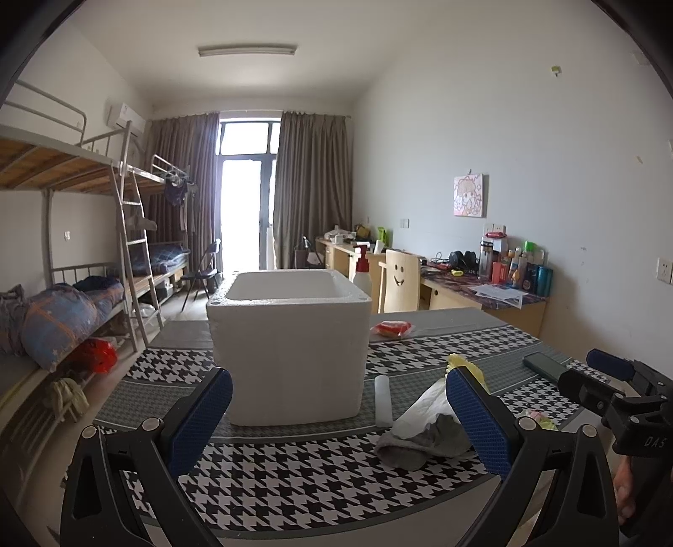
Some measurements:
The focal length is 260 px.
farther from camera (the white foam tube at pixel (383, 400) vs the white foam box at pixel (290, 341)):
The white foam tube.
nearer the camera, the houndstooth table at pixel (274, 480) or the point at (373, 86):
The houndstooth table at pixel (274, 480).
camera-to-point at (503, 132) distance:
1.13m.
